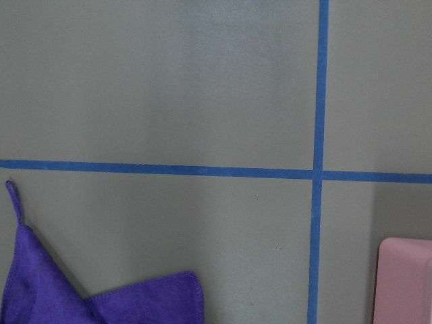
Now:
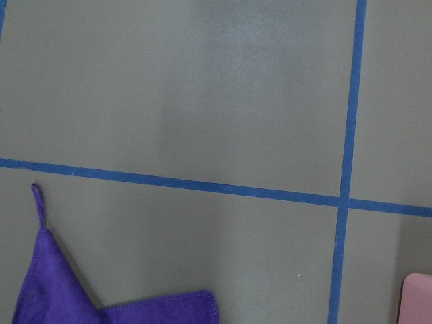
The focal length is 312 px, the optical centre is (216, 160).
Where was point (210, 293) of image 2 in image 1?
[193, 273]
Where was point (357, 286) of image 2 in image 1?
[335, 255]
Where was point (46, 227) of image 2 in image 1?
[25, 223]
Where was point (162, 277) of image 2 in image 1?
[145, 262]
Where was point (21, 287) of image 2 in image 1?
[6, 284]
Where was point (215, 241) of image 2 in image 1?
[194, 223]
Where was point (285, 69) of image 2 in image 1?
[252, 45]
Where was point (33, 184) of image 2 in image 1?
[7, 182]
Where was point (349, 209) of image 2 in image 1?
[323, 181]
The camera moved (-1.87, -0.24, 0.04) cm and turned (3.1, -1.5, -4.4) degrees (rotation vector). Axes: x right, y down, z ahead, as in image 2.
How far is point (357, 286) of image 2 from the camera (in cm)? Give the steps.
Match in image 1: (335, 255)
Lens distortion: small
With the camera's turn undone = (335, 255) rotated by (-3.1, 1.5, 4.4) degrees = (338, 284)
Parallax in x = 338 - 357 = -19 px
Pixels from centre = 338 - 216 = 122 px
Depth = (focal length * move right - pixels from centre * move ahead) / parallax = (312 * (-1.87) - 122 * 0.04) / (-19) = (-583.44 - 4.88) / (-19) = -588.32 / (-19) = 31.0 cm
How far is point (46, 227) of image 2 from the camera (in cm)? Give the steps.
Match in image 1: (25, 223)
Lens distortion: small
With the camera's turn undone = (25, 223) rotated by (-3.1, 1.5, 4.4) degrees = (29, 225)
Parallax in x = 29 - 46 = -17 px
Pixels from centre = 29 - 216 = -187 px
Depth = (focal length * move right - pixels from centre * move ahead) / parallax = (312 * (-1.87) - (-187) * 0.04) / (-17) = (-583.44 - (-7.48)) / (-17) = -575.96 / (-17) = 33.9 cm
